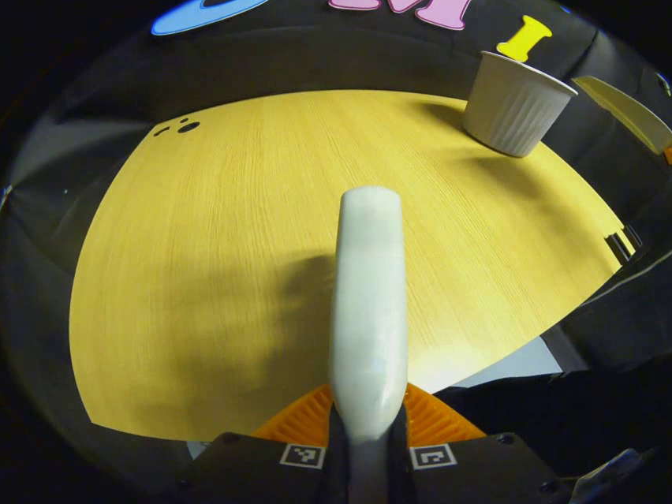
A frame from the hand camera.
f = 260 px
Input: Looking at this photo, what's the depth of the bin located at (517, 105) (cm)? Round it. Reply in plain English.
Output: Looks like 28 centimeters.
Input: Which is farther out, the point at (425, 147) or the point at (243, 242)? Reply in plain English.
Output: I'd go with the point at (425, 147).
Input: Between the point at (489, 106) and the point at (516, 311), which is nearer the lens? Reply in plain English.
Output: I'd say the point at (516, 311).
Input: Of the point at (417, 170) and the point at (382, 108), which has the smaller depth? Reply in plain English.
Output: Should be the point at (417, 170).
